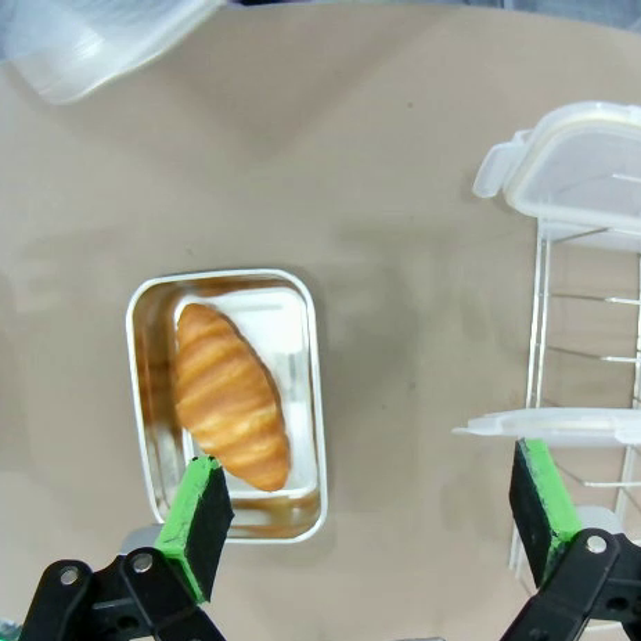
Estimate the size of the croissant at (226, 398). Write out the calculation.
Physical size ≈ 12.3 cm
Edges: (207, 308), (243, 477)
Apparent size = sqrt((243 - 207)^2 + (477 - 308)^2) = 173 px
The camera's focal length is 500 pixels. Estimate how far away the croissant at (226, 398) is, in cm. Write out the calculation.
Distance from the camera = focal length * physical size / apparent size = 500 * 12.3 / 173 = 35.5 cm
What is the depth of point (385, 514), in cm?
37.9
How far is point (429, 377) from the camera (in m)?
0.37
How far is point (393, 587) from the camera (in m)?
0.39
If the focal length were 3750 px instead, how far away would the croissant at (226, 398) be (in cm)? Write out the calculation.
Distance from the camera = focal length * physical size / apparent size = 3750 * 12.3 / 173 = 266.6 cm
